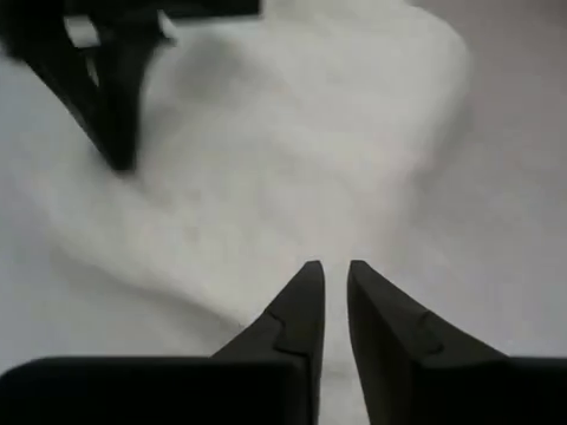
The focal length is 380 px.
depth of the point at <562, 78> relative to the point at <122, 152>, how much more
Give it in cm.
11.5cm
Can you see whether the point at <553, 257> or the point at <253, 104> is farther from the camera?
The point at <253, 104>
Estimate the camera's range to the point at <320, 20>. Give it in cm.
36.4cm
What's the depth of the point at <145, 181> in this frame, in cm?
27.1cm
If you measured straight from the point at <553, 257> to the point at <145, 181> with a ruler, what would you get, in cm?
28.2cm
is the point at <500, 221> further away than 48cm from cam
(yes/no)
No
